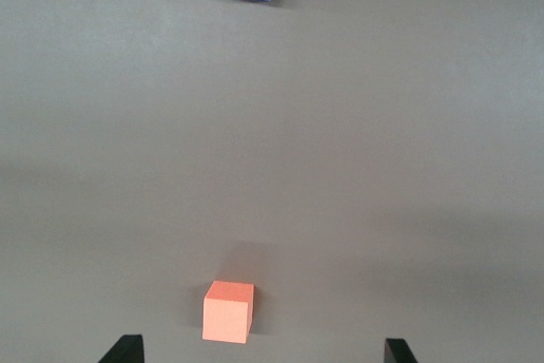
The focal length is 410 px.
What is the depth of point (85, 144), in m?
0.563
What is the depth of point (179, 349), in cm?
63.1
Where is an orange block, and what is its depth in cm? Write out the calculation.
Pixel: (227, 303)
Edges: (224, 341), (230, 281)
Apparent size = √((230 − 224)² + (341 − 281)²) = 60 px
Real size ≈ 8.3 cm
Depth = focal length × real size / apparent size = 410 × 8.3 / 60 = 56.7 cm
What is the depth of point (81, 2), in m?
0.522
